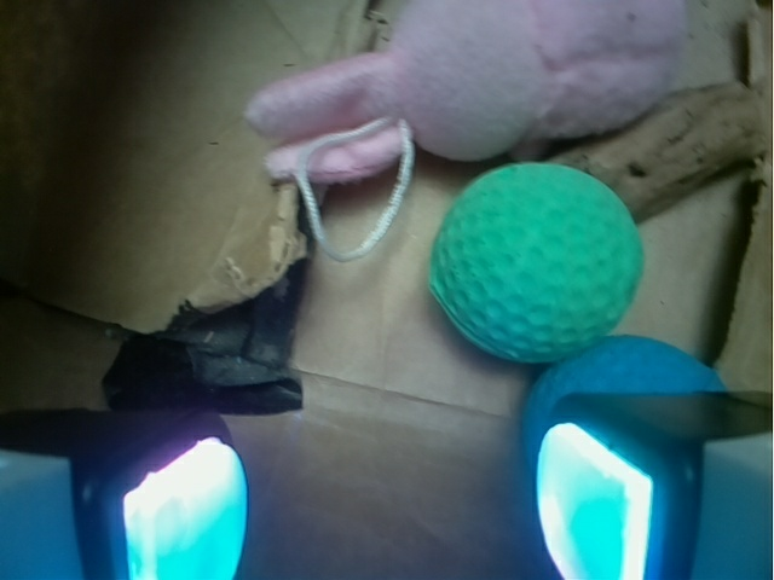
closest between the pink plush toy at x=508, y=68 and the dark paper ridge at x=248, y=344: pink plush toy
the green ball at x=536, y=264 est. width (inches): 1.5
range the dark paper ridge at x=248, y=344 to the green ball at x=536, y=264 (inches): 2.6
